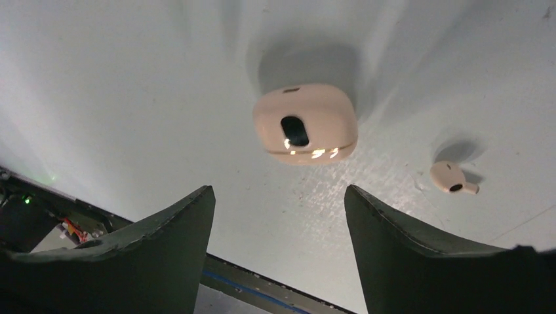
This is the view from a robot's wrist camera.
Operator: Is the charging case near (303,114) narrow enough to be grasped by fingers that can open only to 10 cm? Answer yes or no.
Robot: yes
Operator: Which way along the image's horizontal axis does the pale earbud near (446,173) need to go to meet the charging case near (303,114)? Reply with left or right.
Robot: left
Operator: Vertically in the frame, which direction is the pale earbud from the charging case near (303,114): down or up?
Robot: down
